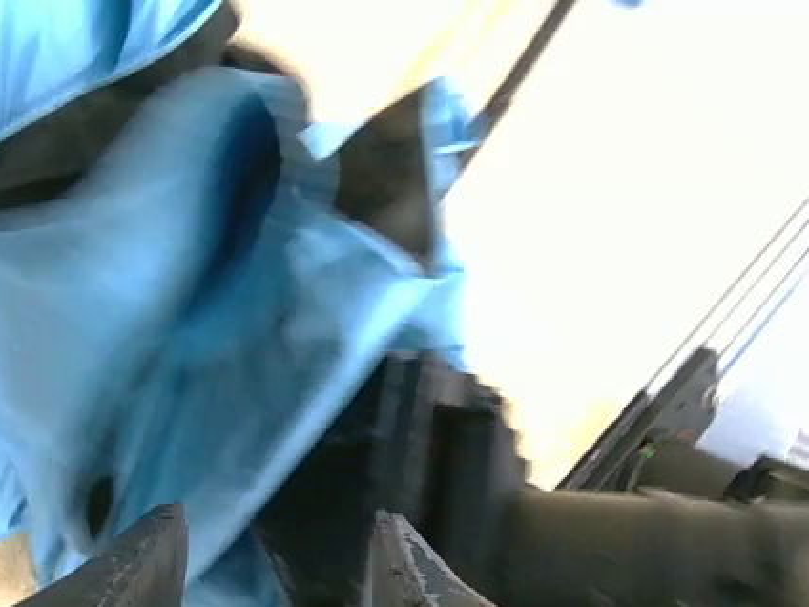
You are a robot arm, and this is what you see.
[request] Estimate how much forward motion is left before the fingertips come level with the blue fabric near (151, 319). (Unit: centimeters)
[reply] Roughly 6.0 centimeters.
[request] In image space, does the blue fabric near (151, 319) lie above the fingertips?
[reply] Yes.
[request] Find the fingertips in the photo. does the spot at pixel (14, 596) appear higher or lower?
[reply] Lower.
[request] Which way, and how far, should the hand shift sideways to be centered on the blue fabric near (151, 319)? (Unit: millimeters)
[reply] Left: 32 millimeters.
